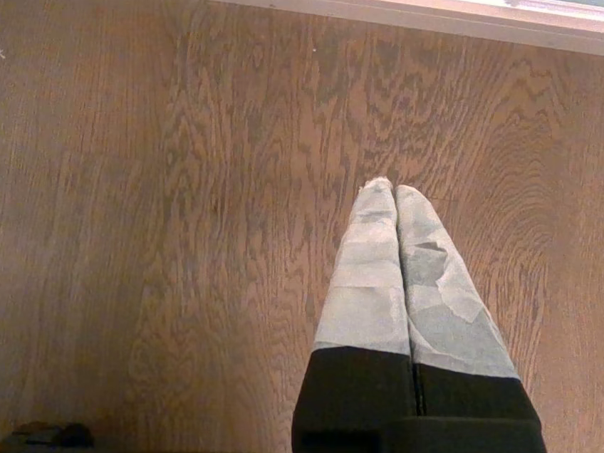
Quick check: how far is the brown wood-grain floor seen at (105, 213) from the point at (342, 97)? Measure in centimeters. 31.8 cm.
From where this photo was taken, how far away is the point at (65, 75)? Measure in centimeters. 58.7 cm.
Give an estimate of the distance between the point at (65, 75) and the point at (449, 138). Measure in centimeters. 47.4 cm.
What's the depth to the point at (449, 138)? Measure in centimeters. 54.1 cm.
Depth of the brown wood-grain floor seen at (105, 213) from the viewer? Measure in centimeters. 57.9 cm.
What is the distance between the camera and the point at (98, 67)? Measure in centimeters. 58.3 cm.
